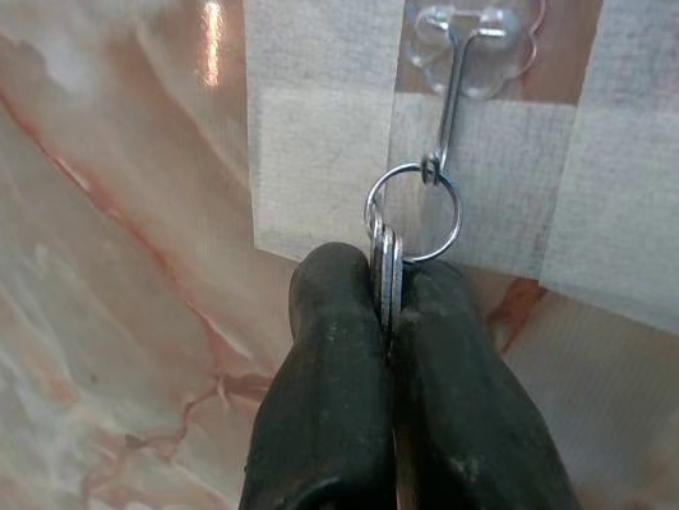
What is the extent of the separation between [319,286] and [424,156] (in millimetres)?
31

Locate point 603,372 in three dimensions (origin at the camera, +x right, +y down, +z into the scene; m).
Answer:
(0.048, 0.022, 0.094)

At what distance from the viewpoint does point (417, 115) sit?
0.09 m

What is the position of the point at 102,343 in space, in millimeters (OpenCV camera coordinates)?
(-77, 29, 167)

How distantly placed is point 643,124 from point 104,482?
9.42 inches

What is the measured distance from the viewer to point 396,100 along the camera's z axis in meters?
0.09

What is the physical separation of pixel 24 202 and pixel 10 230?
1.6 cm

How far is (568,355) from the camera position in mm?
95

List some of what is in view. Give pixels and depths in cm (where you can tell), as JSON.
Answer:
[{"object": "key ring", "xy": [412, 215]}, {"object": "clear hook", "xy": [448, 95]}, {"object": "keys", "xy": [387, 274], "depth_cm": 9.9}]

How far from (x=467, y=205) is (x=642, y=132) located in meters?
0.03

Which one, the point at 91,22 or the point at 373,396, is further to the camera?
the point at 91,22

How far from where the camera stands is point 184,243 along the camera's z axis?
129 millimetres

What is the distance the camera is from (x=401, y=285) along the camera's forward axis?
99 mm

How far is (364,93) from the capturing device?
0.09m

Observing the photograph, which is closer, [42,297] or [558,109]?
[558,109]

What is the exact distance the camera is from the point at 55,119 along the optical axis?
5.07 inches

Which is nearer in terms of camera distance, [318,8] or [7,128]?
[318,8]

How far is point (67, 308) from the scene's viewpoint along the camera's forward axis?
166 mm
